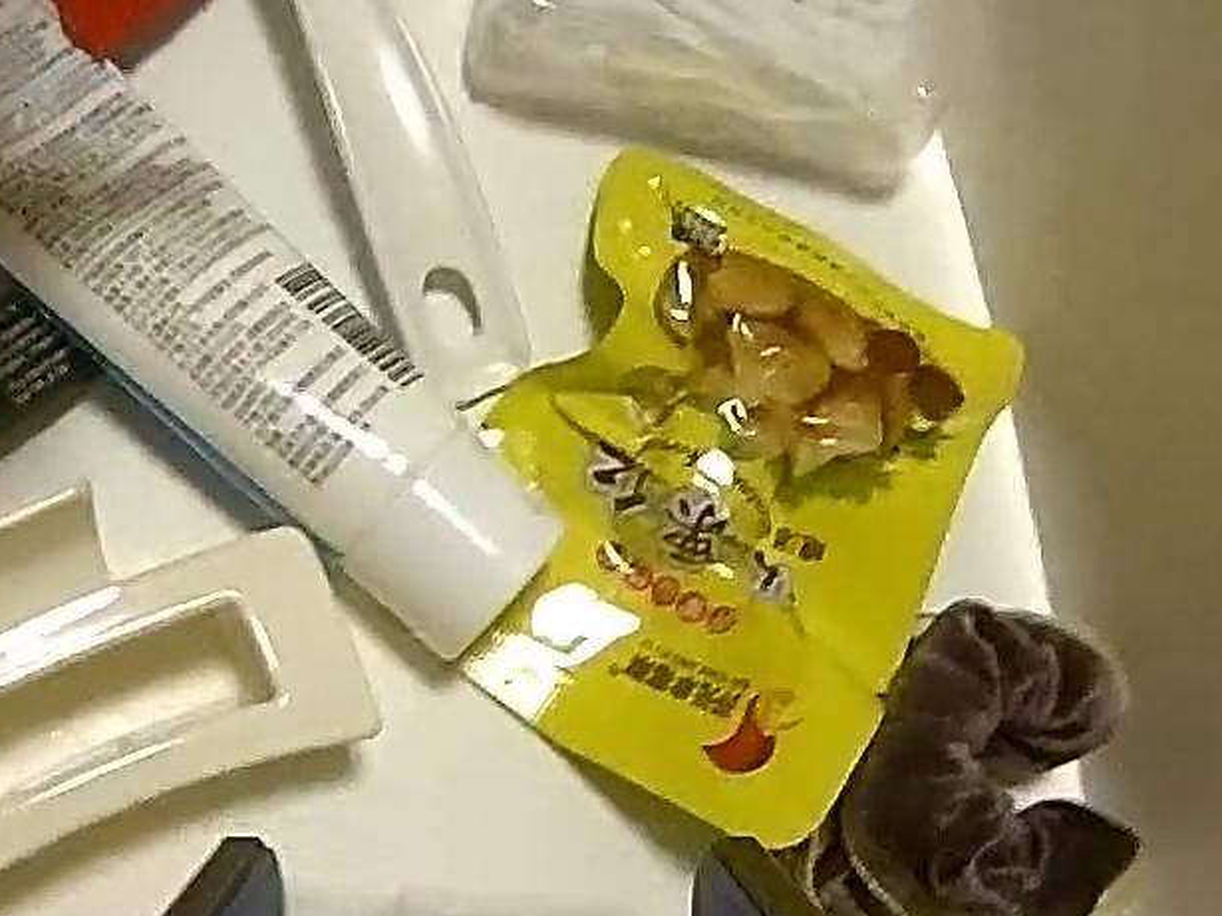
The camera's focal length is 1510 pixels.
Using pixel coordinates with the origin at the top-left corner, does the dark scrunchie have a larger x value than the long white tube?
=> yes
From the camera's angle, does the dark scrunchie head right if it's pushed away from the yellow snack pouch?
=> yes
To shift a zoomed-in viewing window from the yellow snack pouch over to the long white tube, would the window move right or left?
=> left
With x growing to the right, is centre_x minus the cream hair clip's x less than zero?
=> no
